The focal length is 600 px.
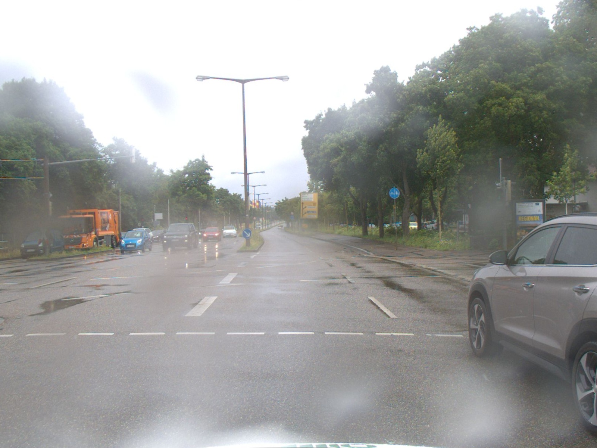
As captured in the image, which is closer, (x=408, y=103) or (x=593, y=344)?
(x=593, y=344)

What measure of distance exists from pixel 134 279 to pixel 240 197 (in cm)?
1956

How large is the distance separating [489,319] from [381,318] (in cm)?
287

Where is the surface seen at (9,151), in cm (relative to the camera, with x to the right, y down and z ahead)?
(-3245, -774, 6742)

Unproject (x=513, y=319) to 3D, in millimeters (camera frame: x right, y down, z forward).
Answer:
(2217, 933, 6222)

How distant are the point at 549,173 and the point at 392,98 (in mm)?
11412

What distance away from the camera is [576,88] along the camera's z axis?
38171 mm

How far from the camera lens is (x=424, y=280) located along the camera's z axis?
1580 centimetres

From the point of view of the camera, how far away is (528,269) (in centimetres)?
612

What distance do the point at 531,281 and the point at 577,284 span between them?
3.05 feet

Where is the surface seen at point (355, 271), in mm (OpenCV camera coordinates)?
(1754, 1395, 18585)

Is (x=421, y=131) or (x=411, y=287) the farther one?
(x=421, y=131)

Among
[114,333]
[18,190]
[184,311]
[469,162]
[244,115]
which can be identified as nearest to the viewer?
[114,333]

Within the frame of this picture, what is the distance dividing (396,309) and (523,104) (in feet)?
104

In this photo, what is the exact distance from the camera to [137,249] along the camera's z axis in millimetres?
40566

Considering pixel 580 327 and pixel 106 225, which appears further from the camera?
pixel 106 225

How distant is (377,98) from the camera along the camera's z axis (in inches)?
1636

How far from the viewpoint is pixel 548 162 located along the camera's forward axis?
1560 inches

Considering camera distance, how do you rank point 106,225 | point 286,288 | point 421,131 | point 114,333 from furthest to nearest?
point 106,225 > point 421,131 > point 286,288 > point 114,333

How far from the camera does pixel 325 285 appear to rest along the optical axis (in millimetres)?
14349

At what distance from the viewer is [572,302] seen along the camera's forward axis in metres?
5.07

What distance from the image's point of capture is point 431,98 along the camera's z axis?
134 ft

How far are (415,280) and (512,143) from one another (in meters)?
32.3
